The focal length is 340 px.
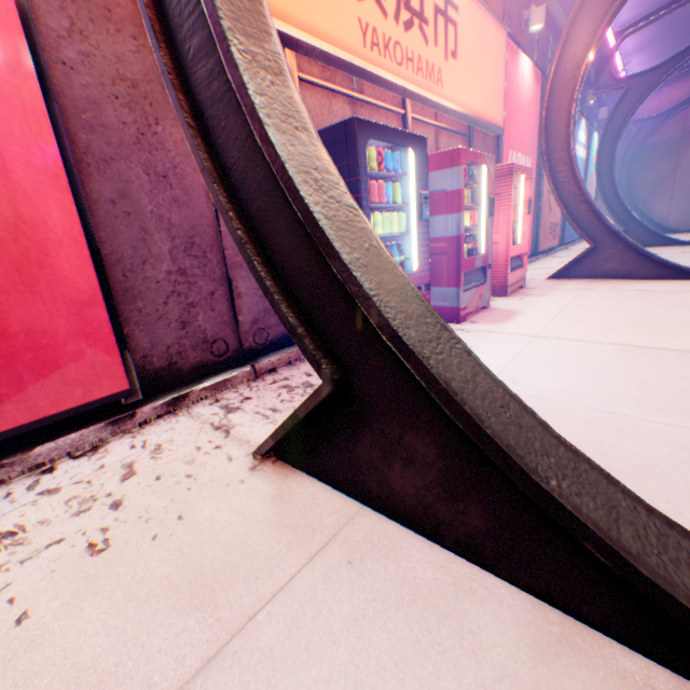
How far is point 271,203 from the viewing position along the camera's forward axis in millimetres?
1440

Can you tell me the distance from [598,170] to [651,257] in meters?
7.69

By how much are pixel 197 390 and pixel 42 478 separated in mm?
1075

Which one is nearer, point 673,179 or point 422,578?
point 422,578

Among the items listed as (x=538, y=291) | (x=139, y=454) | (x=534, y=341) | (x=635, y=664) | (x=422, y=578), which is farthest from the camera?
(x=538, y=291)

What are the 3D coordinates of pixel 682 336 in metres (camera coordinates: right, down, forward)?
(3.21, -0.08, 3.28)

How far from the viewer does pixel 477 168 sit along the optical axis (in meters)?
4.61

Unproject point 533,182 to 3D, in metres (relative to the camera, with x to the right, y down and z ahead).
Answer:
(5.00, -4.31, 9.17)

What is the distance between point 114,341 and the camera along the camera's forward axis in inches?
93.2

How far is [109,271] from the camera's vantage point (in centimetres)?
241

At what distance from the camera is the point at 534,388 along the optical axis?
8.38ft

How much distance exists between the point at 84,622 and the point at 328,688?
2.92ft

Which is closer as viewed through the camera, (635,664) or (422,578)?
(635,664)

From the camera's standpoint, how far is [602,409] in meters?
2.20

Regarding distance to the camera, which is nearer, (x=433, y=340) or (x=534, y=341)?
(x=433, y=340)

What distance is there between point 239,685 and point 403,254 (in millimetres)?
3334

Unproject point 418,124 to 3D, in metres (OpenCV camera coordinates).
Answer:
(1.08, -3.22, 5.04)

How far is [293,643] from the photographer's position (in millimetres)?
1076

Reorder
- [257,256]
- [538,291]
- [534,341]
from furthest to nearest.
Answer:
1. [538,291]
2. [534,341]
3. [257,256]

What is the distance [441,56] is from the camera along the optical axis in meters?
4.75

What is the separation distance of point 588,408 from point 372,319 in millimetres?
1883

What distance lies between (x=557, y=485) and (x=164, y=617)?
4.44 ft

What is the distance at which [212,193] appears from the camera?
5.15ft
